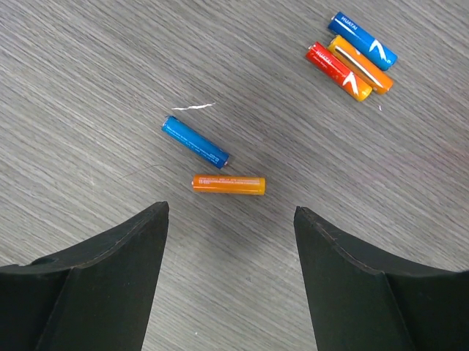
Please report the distance between the fingertips and the orange battery at <227, 184>. No need to be exact. Don't use digits.
Answer: two centimetres
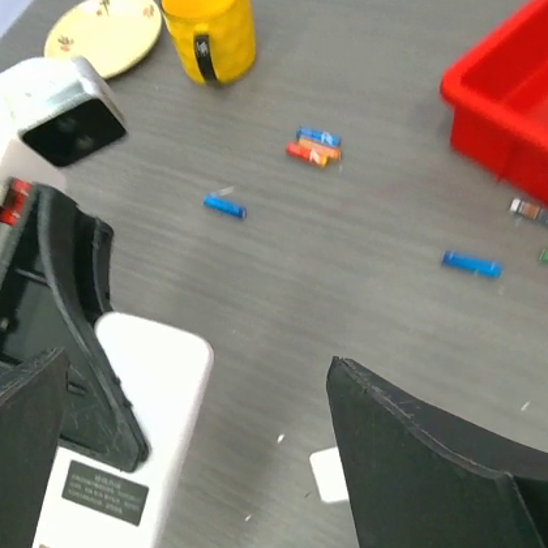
Please report the distance between the fingertips and the orange battery at <303, 153>. No need to be exact. Don't use digits.
Answer: thirty-eight centimetres
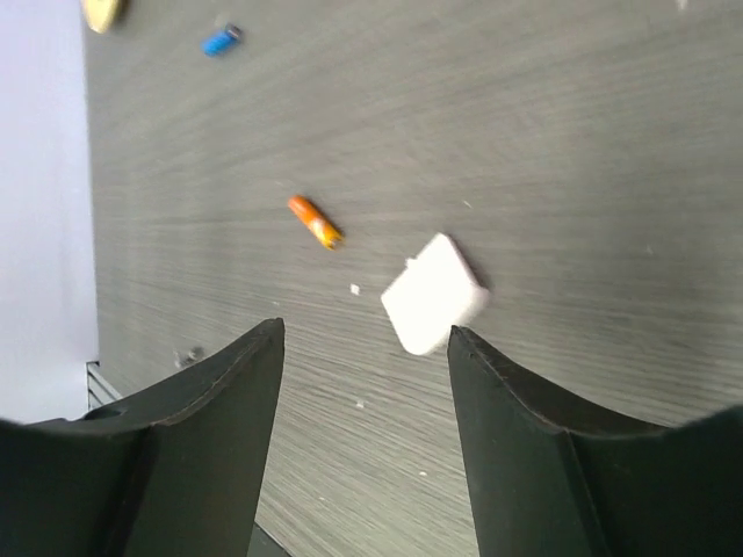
Please report the distance between the fingertips and the orange battery. No need to be exact. Don't use digits.
Answer: eleven centimetres
